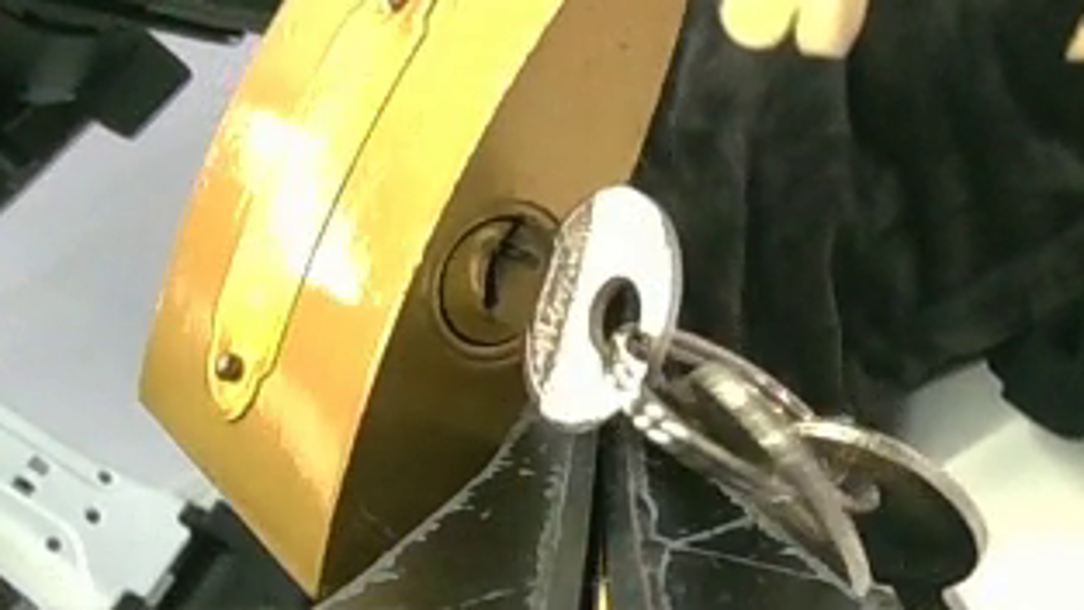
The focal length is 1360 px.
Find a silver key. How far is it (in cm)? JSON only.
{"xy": [607, 310], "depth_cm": 12.6}
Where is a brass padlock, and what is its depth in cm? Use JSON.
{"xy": [455, 74], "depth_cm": 12.2}
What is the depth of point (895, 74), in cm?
57.3
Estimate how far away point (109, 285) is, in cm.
84.4
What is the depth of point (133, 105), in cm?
35.5
